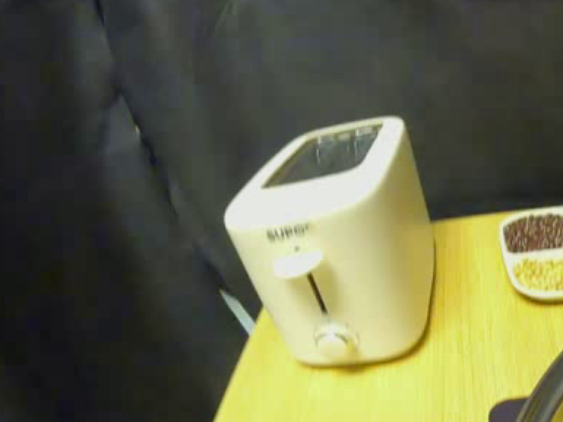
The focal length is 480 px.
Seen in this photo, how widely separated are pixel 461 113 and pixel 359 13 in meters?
0.160

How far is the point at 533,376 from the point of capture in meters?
0.266

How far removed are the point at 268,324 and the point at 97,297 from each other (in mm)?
227

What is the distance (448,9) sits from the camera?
0.399m

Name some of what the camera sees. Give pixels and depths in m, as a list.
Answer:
- cream toaster (335, 241): 0.293 m

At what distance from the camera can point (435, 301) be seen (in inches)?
15.21

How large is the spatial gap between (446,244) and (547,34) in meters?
0.271

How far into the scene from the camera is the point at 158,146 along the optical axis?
0.585 meters

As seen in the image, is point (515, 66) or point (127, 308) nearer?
point (515, 66)

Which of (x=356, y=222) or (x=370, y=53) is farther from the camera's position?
(x=370, y=53)

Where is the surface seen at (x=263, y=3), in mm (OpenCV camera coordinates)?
(-39, -249, 455)

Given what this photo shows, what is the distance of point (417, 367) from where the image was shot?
1.054ft

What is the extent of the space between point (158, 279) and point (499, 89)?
469 mm

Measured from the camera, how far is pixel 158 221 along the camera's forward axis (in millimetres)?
597

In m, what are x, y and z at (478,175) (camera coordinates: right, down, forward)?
(0.212, -0.050, 0.483)

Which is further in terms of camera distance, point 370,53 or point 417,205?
point 370,53

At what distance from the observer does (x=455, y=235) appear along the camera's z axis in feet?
1.550

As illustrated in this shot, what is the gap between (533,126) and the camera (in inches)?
16.96
